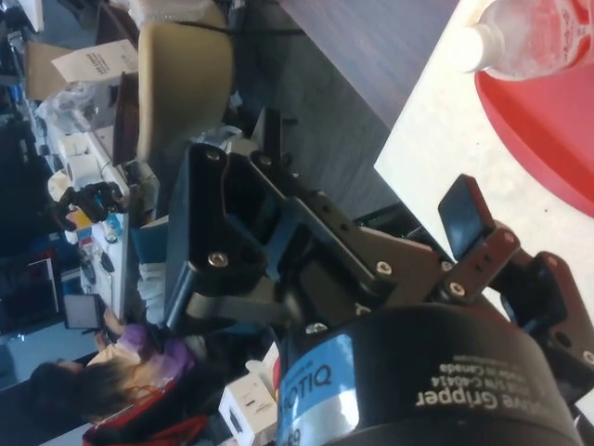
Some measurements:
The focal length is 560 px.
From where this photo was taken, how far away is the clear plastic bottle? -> about 40.7 cm
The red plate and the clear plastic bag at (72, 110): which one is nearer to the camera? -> the red plate
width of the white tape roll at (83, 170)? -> about 12.8 cm
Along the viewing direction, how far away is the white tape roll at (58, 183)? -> about 256.9 cm
